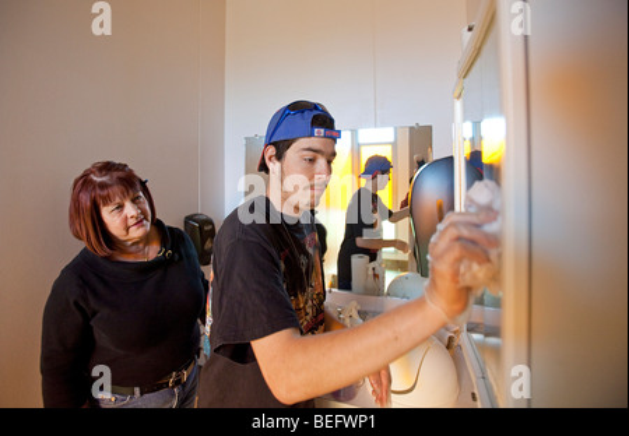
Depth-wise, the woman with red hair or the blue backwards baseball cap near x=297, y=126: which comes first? the blue backwards baseball cap
